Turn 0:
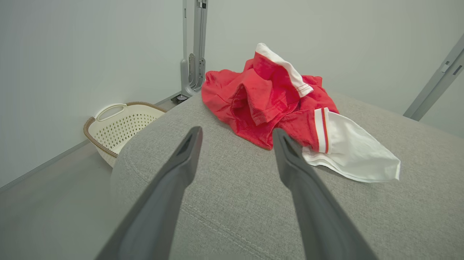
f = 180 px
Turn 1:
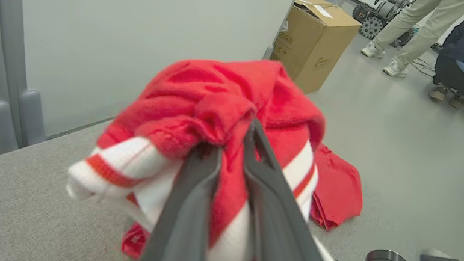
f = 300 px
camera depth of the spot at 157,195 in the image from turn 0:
2.5 inches
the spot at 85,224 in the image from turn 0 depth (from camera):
16.7 inches
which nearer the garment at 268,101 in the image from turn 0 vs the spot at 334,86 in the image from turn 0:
the garment at 268,101 in the image from turn 0
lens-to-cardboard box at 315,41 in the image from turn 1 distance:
45.7 inches
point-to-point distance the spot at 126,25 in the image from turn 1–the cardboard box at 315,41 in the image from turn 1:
30.9 inches
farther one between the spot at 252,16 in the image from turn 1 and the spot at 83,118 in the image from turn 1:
the spot at 252,16 in the image from turn 1
